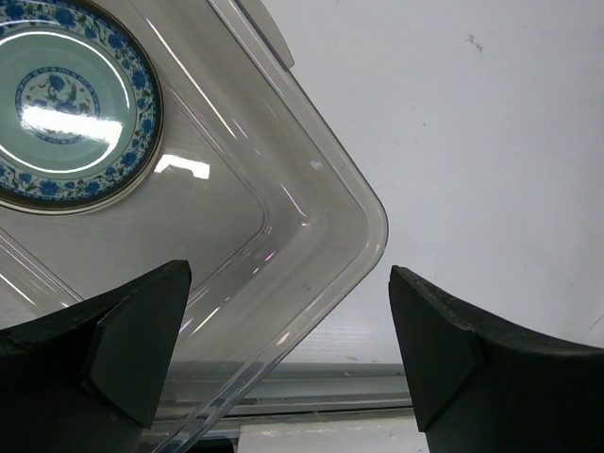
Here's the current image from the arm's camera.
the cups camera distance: Not in this picture
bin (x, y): (362, 217)
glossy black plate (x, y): Glossy black plate not found
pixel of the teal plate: (65, 104)
